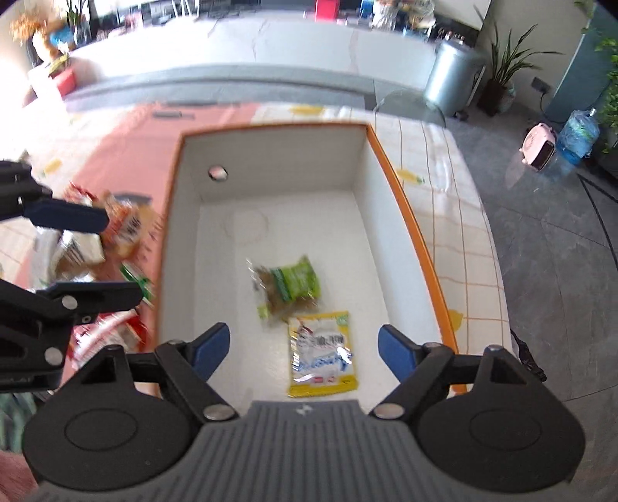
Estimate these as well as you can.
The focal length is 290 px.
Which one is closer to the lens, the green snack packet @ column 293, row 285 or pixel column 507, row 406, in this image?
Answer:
Should be pixel column 507, row 406.
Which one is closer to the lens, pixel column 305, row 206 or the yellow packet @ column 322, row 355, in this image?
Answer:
Should be the yellow packet @ column 322, row 355.
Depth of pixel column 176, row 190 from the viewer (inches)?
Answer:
Pixel column 176, row 190 sits about 9.8in away.
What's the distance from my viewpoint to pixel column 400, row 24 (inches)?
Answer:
Roughly 45.3in from the viewpoint.
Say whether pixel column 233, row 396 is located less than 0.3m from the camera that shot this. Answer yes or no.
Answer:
Yes.
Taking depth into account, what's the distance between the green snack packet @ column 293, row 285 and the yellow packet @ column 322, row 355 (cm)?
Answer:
They're about 7.3cm apart.
